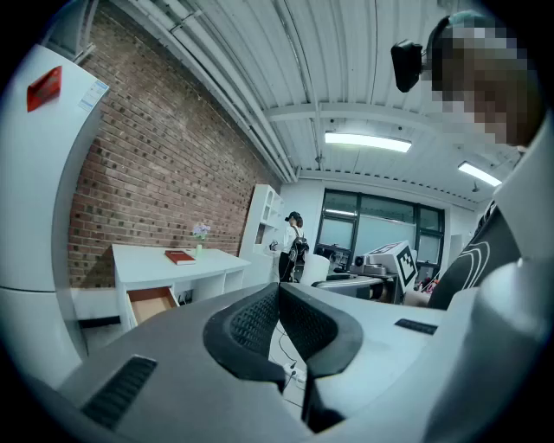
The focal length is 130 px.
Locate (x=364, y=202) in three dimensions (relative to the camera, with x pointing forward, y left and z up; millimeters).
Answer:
(3495, -2609, 555)

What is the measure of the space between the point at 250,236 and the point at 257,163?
149.4 cm

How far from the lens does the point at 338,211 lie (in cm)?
362.6

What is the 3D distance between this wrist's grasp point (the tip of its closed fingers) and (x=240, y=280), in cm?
168.5

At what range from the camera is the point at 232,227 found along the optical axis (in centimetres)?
217.4

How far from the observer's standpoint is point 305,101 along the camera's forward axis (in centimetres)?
155.8

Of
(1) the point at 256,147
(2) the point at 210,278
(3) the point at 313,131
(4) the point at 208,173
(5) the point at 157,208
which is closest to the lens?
(5) the point at 157,208

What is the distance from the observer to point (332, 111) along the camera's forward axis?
1.399 m

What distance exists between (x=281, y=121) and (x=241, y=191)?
1.487m

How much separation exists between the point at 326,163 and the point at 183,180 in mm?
3202

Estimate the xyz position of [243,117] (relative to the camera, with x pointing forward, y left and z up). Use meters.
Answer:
(1.619, 0.516, 1.547)

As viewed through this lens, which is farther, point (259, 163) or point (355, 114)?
point (259, 163)

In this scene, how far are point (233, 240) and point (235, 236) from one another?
0.310 feet

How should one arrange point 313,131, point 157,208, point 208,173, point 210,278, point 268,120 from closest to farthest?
point 157,208 < point 210,278 < point 208,173 < point 268,120 < point 313,131

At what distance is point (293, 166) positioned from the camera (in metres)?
3.361

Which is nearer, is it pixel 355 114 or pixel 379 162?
pixel 355 114

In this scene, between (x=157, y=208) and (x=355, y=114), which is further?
(x=355, y=114)

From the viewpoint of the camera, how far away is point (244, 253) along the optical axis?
2.315 meters

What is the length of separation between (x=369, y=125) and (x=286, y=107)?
138.4cm

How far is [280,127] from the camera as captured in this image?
217.7 centimetres

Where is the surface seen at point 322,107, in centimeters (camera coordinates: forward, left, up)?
(144.9, -62.3, 159.3)

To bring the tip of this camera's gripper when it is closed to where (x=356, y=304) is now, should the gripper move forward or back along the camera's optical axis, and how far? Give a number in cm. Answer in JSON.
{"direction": "back", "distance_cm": 4.8}

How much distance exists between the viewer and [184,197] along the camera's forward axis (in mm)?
1293

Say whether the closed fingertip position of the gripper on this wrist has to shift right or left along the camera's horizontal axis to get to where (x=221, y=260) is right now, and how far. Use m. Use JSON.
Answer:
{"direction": "left", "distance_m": 0.661}

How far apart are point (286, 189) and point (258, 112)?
2.379m

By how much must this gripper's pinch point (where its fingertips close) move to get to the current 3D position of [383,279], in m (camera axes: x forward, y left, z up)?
(0.039, -0.143, -0.033)

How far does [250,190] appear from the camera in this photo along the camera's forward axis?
2487 millimetres
